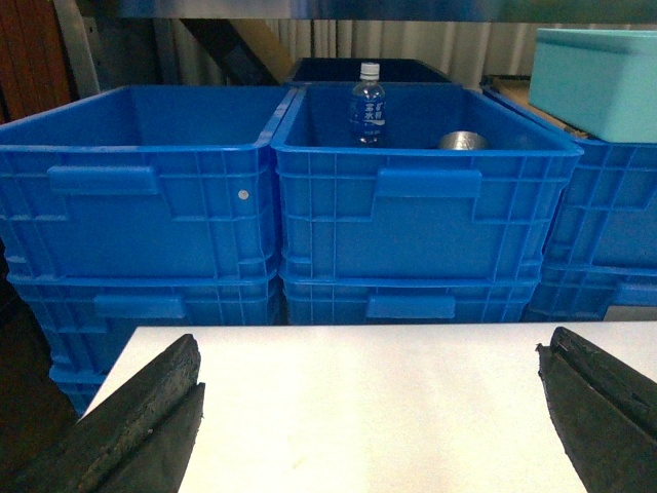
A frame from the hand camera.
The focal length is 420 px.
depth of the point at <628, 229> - 49.3 cm
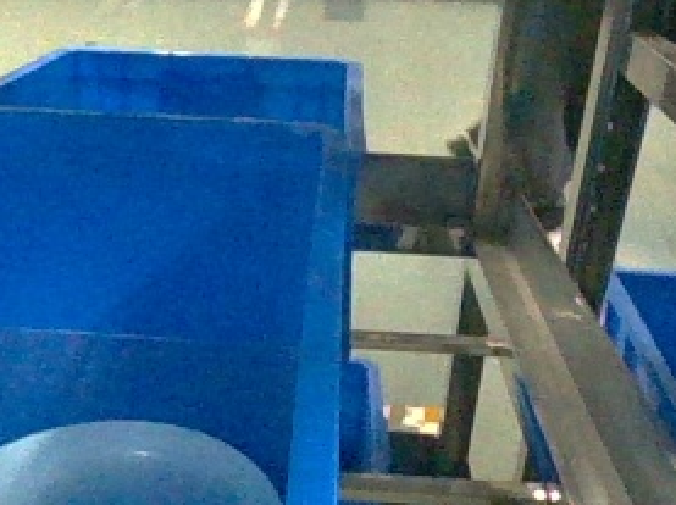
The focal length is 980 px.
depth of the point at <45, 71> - 96.1 cm
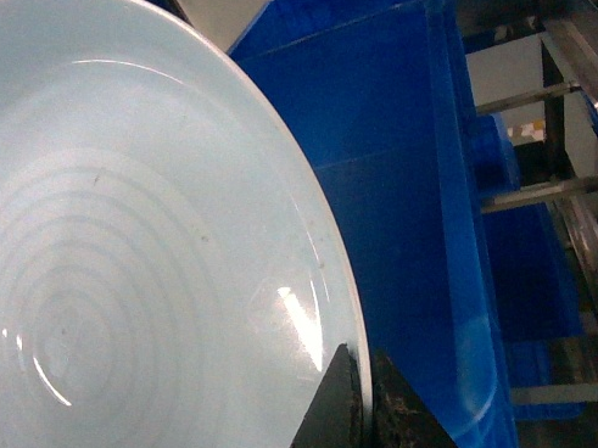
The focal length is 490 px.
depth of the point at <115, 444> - 12.8 cm
